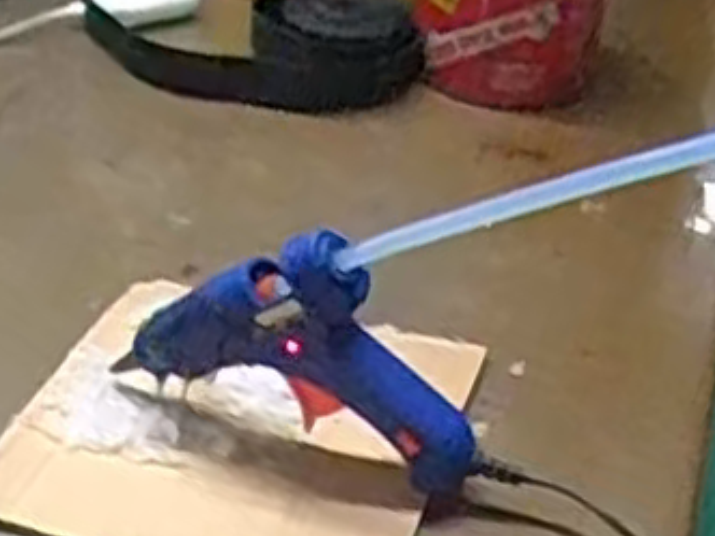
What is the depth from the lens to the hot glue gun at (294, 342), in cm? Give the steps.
Edge pixels: (143, 323), (493, 469)
Real size across the line of sight ≈ 13.7 cm
Size in the image = √((493 - 143)² + (469 - 323)²) = 379 px
Focal length ≈ 1360 px
Depth = focal length · real size / size in the image = 1360 · 13.7 / 379 = 49.2 cm
